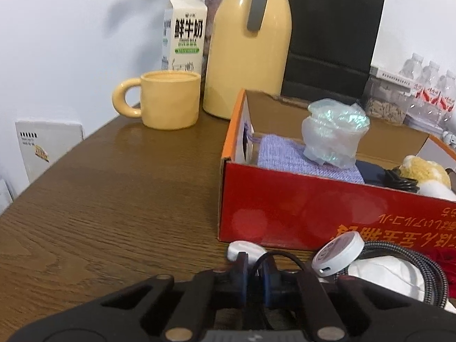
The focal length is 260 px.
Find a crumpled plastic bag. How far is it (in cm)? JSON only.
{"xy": [334, 136], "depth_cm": 20.9}
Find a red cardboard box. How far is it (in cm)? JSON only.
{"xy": [327, 206], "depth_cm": 17.5}
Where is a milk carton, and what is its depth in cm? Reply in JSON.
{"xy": [186, 31], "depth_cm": 42.2}
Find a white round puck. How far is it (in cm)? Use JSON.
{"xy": [339, 251], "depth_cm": 16.0}
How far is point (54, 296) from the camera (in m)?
0.13
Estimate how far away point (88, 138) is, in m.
0.32
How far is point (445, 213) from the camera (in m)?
0.18
